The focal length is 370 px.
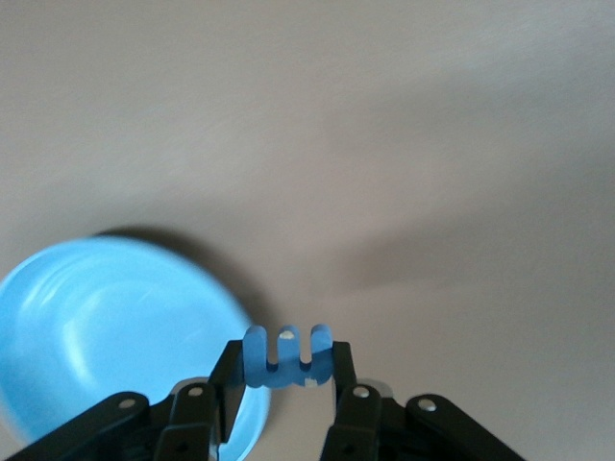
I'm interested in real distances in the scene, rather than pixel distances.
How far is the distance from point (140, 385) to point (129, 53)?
0.226 metres

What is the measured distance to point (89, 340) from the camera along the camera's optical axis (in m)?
0.268

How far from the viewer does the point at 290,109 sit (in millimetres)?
220

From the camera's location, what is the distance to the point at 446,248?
233mm

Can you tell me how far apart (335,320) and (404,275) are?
55 millimetres

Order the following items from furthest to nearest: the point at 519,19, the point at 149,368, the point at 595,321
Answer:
the point at 149,368, the point at 595,321, the point at 519,19

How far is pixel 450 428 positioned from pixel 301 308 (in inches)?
6.30

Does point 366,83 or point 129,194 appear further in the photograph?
point 129,194

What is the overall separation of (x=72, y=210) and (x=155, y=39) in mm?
125

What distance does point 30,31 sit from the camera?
0.730 feet

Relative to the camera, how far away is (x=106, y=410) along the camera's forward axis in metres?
0.105

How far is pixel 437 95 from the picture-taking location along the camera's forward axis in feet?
0.693

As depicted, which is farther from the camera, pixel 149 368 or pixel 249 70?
pixel 149 368

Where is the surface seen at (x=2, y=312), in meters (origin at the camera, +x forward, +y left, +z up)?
(0.249, 0.208, -0.053)

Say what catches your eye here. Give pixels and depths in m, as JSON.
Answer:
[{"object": "small blue comb-shaped letter", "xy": [285, 357], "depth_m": 0.146}]

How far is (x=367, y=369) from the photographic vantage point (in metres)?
0.259

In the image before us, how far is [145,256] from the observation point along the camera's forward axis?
0.778 ft

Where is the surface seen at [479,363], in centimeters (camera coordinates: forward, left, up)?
(25.1, -11.4, -8.7)
